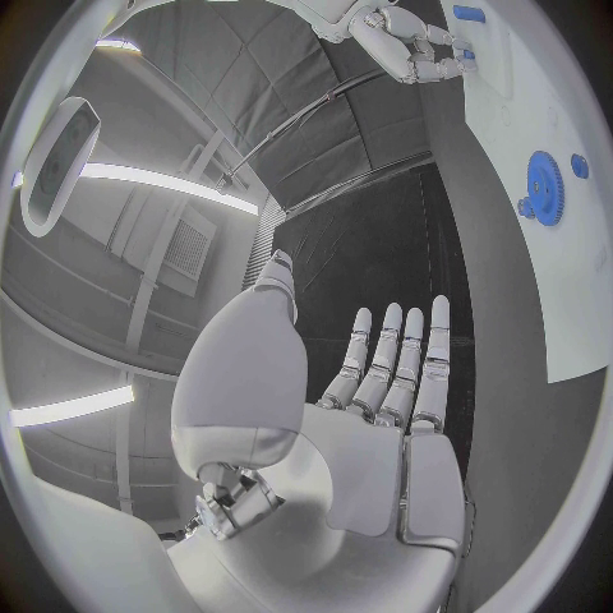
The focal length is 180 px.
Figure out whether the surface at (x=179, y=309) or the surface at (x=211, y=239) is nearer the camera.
The surface at (x=179, y=309).
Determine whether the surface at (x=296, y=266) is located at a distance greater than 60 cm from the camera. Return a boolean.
True
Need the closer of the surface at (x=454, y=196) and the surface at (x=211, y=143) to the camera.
The surface at (x=454, y=196).
